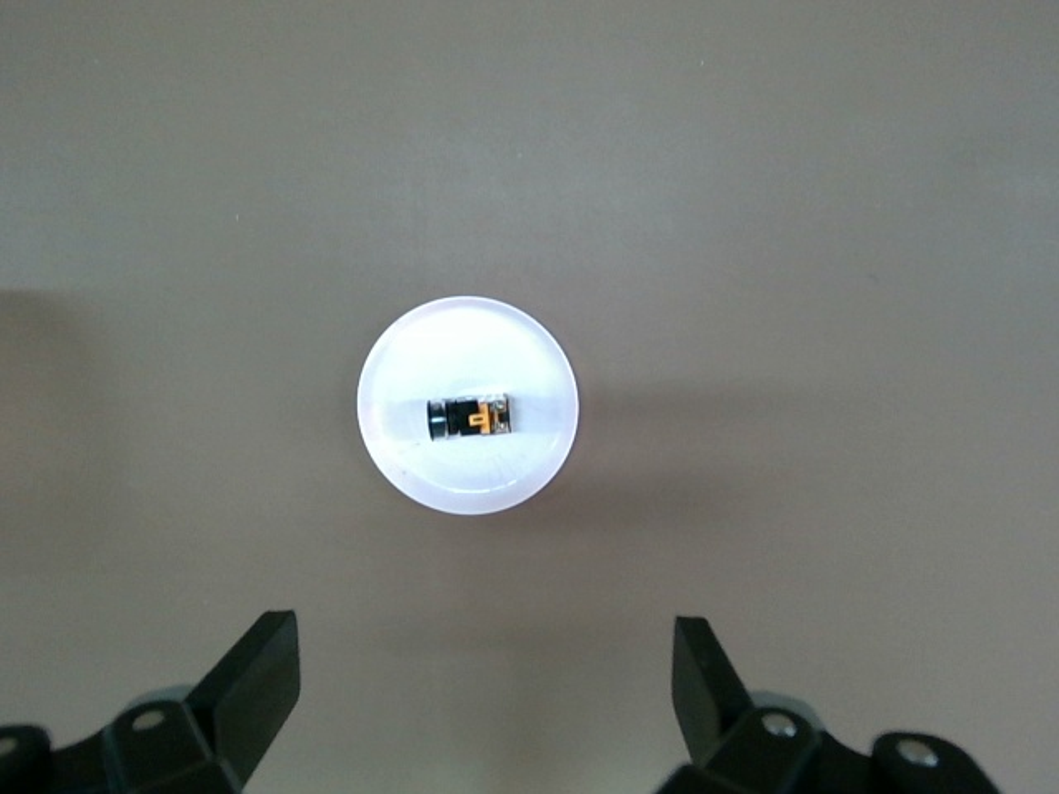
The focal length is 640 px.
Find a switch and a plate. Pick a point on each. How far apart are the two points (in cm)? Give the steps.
Switch: pixel (472, 419), depth: about 51.8 cm
Plate: pixel (472, 480), depth: about 56.0 cm
Difference across the image: about 5.5 cm
Depth difference = 56.0 - 51.8 = 4.2 cm
Total distance = sqrt(difference across the image^2 + depth difference^2) = sqrt(5.5^2 + 4.2^2) = 6.9 cm
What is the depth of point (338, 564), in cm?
58.2
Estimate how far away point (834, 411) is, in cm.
54.4
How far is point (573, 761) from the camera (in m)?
0.607
